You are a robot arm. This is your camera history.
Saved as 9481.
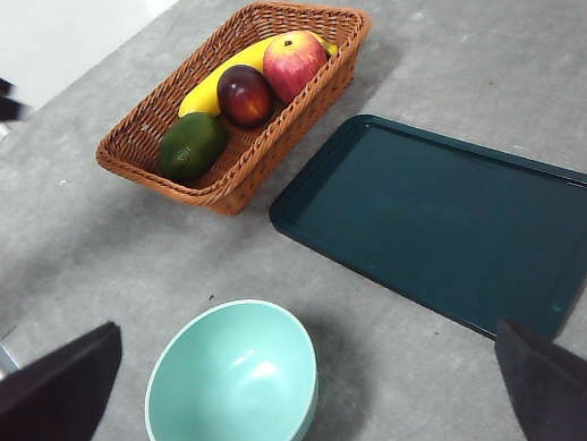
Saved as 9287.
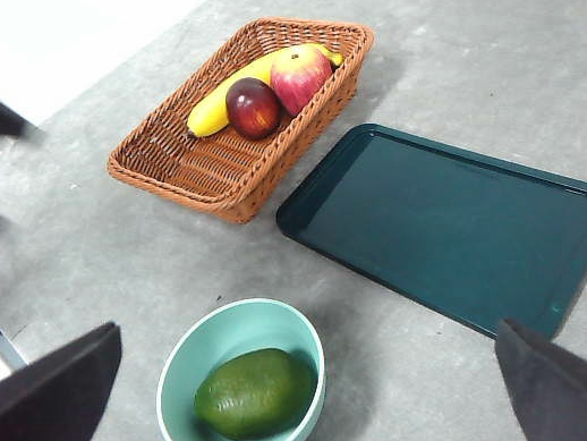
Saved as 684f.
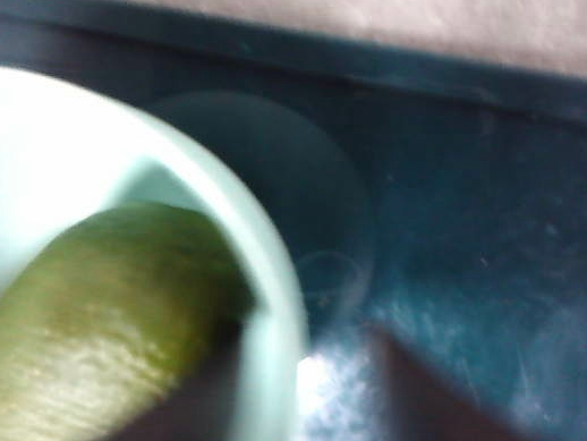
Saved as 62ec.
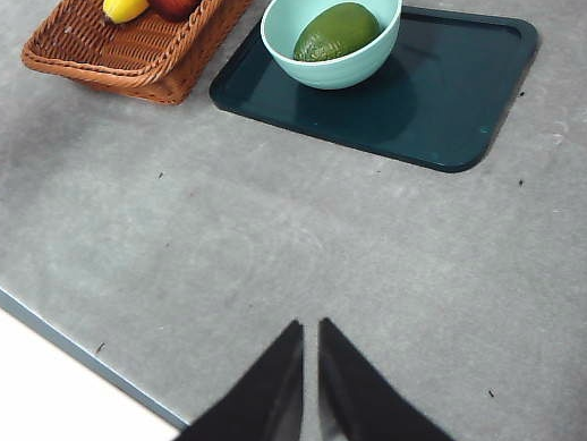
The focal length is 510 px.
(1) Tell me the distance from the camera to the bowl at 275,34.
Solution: The bowl at 275,34 sits about 44.4 cm away.
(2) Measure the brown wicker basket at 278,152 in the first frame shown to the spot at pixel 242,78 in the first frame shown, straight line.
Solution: Close to 9.1 cm.
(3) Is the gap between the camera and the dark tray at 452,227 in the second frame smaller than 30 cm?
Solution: Nope
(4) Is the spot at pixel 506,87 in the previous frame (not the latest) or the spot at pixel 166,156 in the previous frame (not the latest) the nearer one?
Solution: The spot at pixel 506,87 in the previous frame (not the latest) is in front.
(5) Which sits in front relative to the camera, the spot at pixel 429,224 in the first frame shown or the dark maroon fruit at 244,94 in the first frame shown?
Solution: The spot at pixel 429,224 in the first frame shown is closer to the camera.
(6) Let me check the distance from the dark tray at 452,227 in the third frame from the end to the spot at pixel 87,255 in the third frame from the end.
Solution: Approximately 37.9 cm.
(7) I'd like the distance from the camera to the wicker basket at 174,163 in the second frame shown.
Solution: About 60.0 cm.
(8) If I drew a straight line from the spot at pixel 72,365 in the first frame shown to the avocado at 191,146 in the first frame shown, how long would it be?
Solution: 44.2 cm or so.
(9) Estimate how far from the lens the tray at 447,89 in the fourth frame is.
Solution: The camera is 41.9 cm from the tray at 447,89 in the fourth frame.
